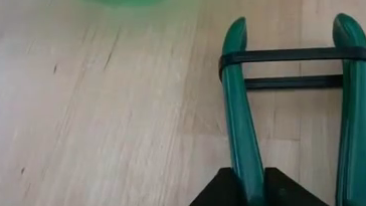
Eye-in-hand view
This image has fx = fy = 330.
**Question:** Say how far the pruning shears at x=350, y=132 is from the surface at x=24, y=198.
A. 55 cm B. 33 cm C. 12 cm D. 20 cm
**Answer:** C.

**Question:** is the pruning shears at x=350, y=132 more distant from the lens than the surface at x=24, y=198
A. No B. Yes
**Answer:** A.

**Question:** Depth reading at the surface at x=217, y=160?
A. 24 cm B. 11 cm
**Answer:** B.

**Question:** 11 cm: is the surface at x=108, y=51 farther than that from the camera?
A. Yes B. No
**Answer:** A.

